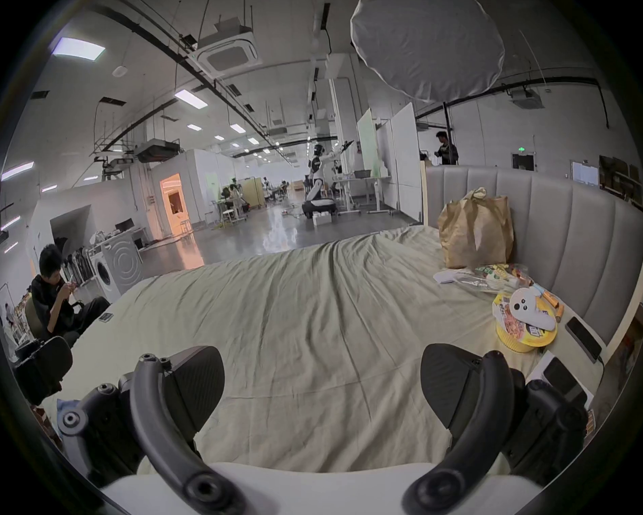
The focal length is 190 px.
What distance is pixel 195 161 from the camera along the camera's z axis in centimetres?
523.8

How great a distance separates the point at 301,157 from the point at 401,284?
722.6cm

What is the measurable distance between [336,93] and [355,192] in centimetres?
330.5

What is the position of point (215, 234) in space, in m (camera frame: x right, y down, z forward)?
(-2.808, -0.622, 4.614)

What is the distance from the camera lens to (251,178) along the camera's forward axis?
6.432m

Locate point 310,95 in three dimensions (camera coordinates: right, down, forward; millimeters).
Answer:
(-411, -5692, 5198)

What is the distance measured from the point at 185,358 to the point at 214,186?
305.18 inches

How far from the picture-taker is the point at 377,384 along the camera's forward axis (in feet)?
0.937

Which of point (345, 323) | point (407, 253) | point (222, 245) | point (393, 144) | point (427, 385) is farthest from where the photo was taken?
point (222, 245)

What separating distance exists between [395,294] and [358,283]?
0.129 metres

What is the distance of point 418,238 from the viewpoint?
85.5cm

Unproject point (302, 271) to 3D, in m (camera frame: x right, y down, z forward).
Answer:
(-0.076, 0.053, 0.743)

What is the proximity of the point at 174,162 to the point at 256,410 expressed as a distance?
8023mm

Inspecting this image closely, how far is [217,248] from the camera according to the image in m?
3.374

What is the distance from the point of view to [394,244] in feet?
2.738

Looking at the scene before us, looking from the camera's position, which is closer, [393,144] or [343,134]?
[393,144]

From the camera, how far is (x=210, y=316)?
0.532 m

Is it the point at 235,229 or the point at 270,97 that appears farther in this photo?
the point at 270,97

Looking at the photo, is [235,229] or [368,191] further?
[368,191]

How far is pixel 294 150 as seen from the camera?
6.464m

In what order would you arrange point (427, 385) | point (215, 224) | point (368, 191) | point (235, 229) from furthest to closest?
point (215, 224)
point (368, 191)
point (235, 229)
point (427, 385)

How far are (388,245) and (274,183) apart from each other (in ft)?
22.318

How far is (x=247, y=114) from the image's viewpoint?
5.574 m
